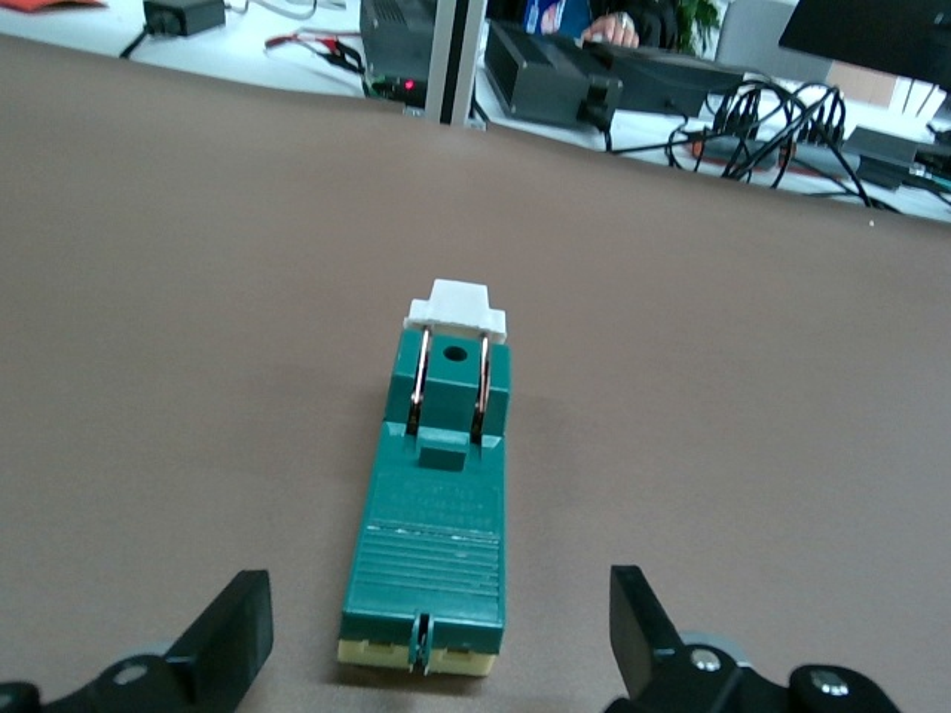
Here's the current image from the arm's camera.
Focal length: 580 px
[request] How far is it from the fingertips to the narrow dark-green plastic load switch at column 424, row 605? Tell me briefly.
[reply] approx 1.9 cm
